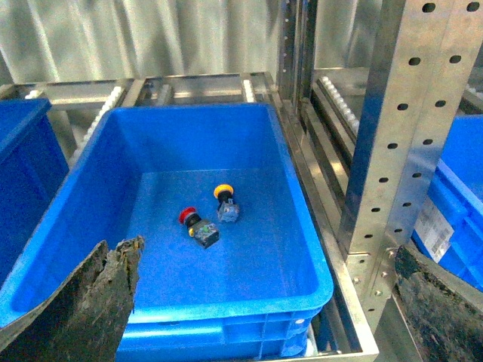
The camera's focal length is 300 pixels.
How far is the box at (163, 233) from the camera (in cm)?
34.9
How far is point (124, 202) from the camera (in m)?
0.632
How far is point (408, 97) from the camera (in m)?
0.300
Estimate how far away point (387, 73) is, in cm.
28.8
